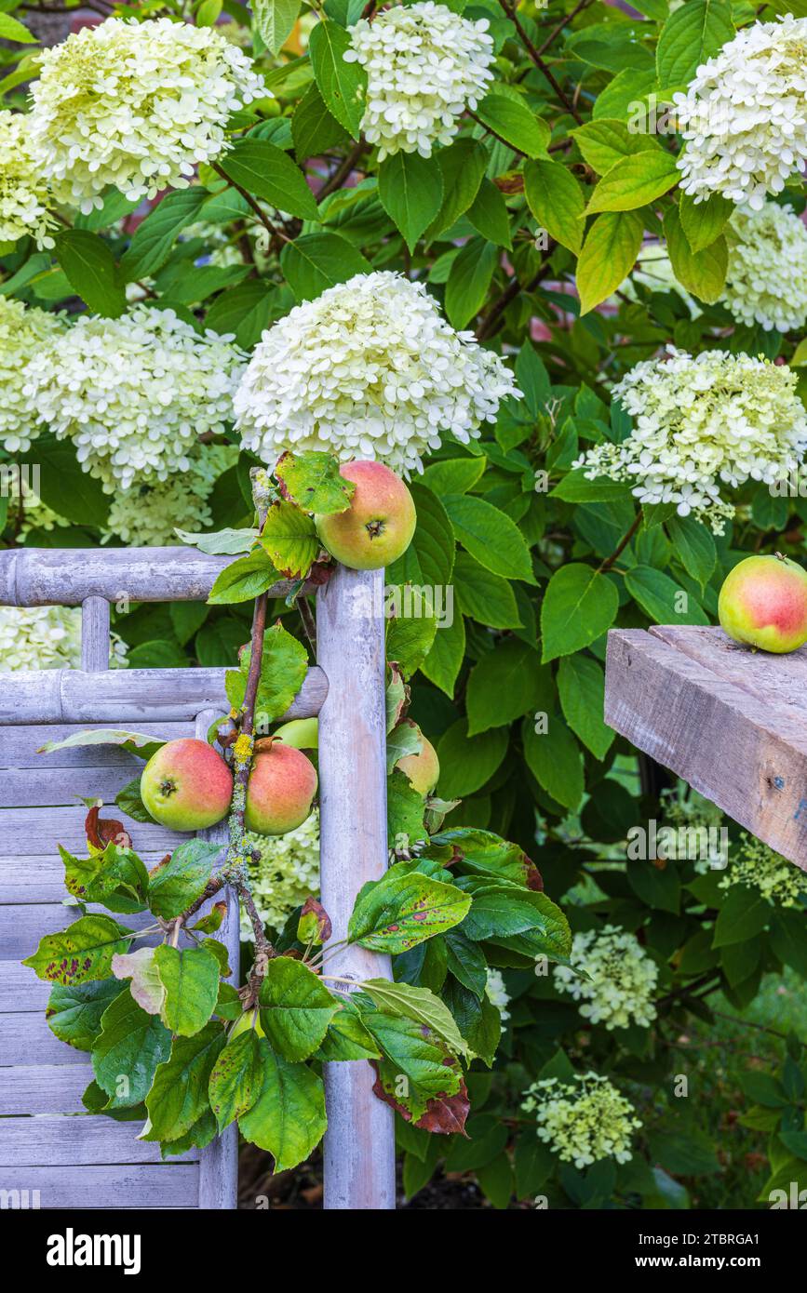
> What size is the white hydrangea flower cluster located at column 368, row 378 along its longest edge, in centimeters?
20.3 centimeters.
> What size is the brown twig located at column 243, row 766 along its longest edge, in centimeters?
33.8 centimeters.
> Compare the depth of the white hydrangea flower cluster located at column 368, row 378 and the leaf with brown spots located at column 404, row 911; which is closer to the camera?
The leaf with brown spots.
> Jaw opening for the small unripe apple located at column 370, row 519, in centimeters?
6.5 centimeters.
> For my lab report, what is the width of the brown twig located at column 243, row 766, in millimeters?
10 millimeters.
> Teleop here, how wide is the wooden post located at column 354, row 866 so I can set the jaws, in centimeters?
4.1 centimeters.
